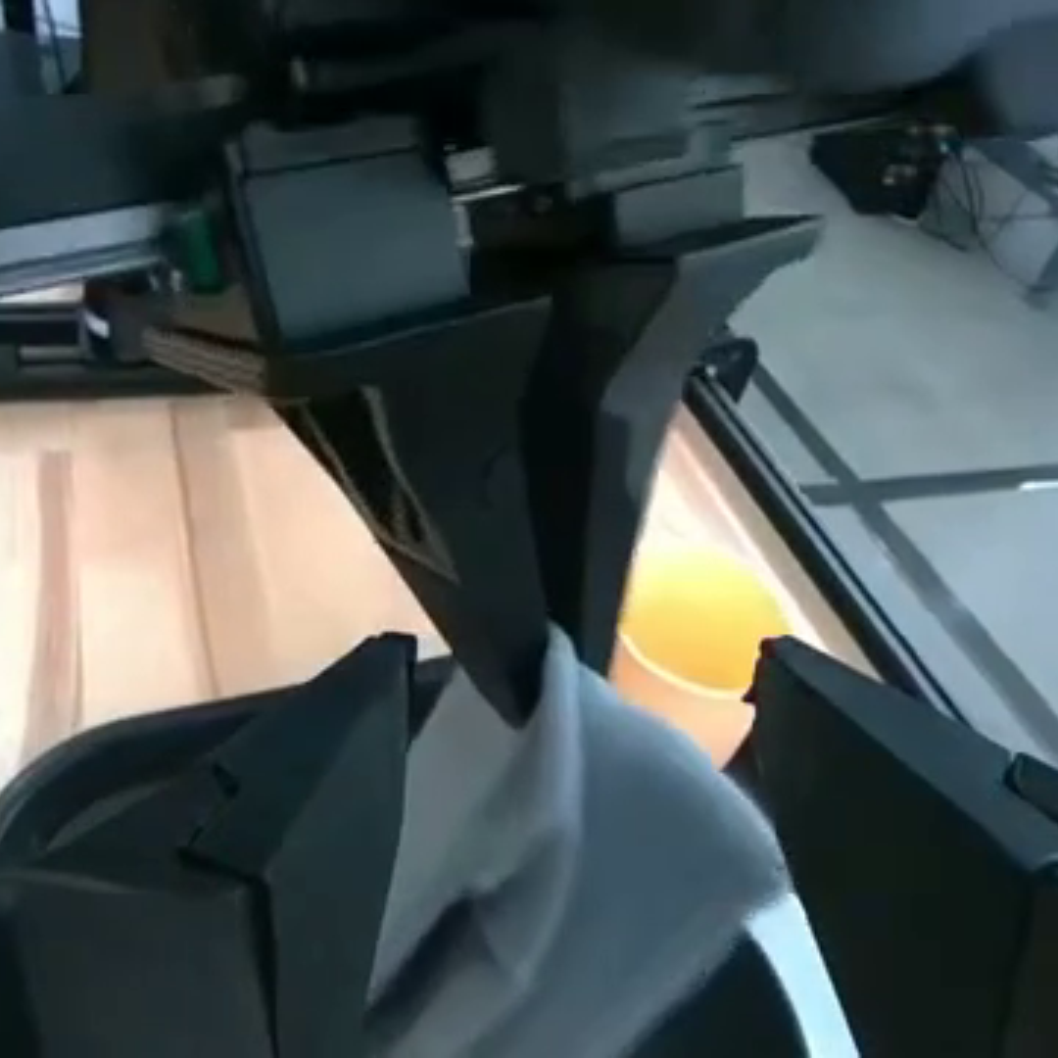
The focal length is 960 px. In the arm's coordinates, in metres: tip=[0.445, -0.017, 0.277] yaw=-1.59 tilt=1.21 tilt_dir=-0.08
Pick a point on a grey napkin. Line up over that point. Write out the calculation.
Grey napkin: at (592, 865)
Where the gripper would land: (561, 808)
Error right in the picture ≈ 0.005 m
Error up in the picture ≈ -0.006 m
Picture right, in the arm's axes = (cos(yaw), sin(yaw)) = (cos(-1.59), sin(-1.59)) = (-0.019, -1.000)
Picture up, in the arm's axes = (-sin(yaw), cos(yaw)) = (1.000, -0.019)
Move = error right × picture right + error up × picture up = 0.005 × (-0.019, -1.000) + (-0.006) × (1.000, -0.019) = (-0.006, -0.005) m
New position = tip + move = (0.445, -0.017) + (-0.006, -0.005) = (0.439, -0.022) m
Length of the move = √((-0.006)² + (-0.005)²) = 0.008 m
Already lined up (within 0.02 m)? 0.008 < 0.02, so yes
